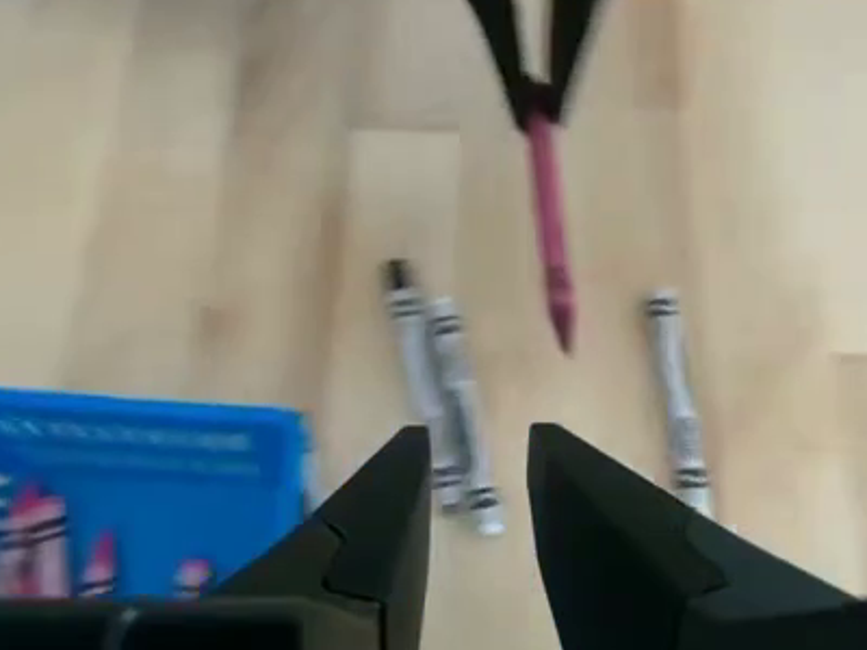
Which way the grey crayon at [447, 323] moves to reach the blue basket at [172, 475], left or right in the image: left.
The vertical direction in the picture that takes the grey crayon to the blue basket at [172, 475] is down.
